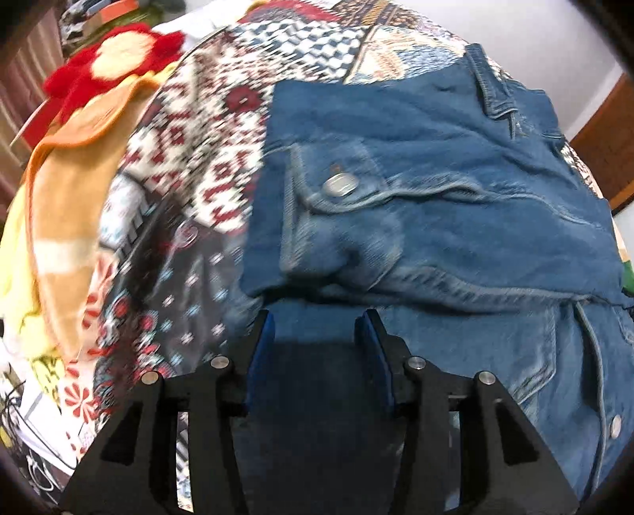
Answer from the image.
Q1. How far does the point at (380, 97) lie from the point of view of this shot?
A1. 0.170 meters

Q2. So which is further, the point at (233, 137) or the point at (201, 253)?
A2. the point at (233, 137)

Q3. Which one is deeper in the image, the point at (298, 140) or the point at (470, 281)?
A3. the point at (298, 140)

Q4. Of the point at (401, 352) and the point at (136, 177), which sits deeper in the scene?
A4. the point at (136, 177)

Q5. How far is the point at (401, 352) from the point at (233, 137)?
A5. 0.202 meters

